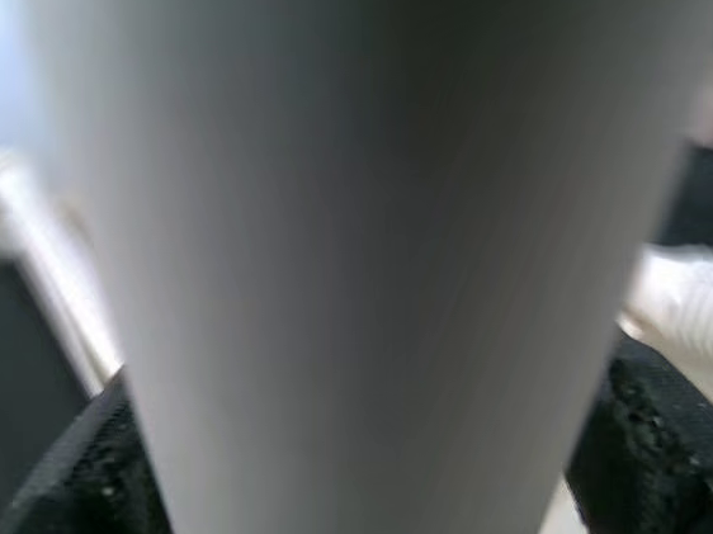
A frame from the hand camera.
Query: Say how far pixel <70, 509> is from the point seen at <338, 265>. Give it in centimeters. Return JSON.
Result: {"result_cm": 4.1}
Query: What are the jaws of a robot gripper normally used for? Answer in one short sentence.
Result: They are used to grasp and hold objects.
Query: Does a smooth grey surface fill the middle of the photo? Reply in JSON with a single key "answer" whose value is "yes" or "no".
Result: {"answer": "yes"}
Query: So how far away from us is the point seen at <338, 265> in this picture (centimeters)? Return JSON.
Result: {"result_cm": 5.2}
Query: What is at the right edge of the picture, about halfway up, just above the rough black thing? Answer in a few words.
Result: A blurry, whitish ridged object
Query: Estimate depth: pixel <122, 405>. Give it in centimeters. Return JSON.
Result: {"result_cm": 6.7}
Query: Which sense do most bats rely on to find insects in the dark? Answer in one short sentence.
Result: They rely on hearing, listening for the echoes of their own calls.
